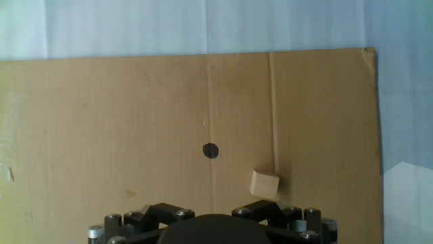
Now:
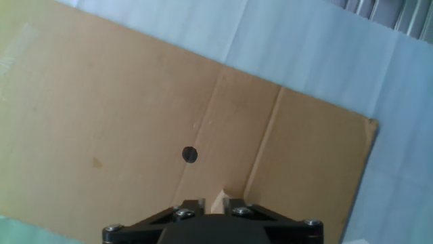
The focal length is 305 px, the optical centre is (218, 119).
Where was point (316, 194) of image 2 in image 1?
[342, 139]
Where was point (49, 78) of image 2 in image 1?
[53, 134]
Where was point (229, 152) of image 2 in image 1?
[246, 134]
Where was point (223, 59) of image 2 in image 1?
[205, 50]
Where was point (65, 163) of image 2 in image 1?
[101, 204]
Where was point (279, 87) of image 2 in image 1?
[267, 53]
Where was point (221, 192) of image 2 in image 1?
[253, 172]
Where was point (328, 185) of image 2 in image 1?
[349, 126]
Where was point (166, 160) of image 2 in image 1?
[191, 164]
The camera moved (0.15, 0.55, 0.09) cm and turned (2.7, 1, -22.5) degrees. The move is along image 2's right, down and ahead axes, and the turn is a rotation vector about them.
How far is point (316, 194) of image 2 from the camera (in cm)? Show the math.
In image 1: (342, 139)
Lens distortion: small
Corrected for the turn = (342, 139) rotated by (-2.7, -1, 22.5) degrees = (317, 198)
Disparity in y = 198 - 194 = 4 px, too small to triangulate
Depth by eye ≈ 41.6 cm
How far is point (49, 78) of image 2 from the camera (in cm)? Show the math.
In image 1: (53, 134)
Lens distortion: small
Corrected for the turn = (53, 134) rotated by (-2.7, -1, 22.5) degrees = (51, 82)
Disparity in y = 82 - 78 = 4 px, too small to triangulate
Depth by eye ≈ 40.8 cm
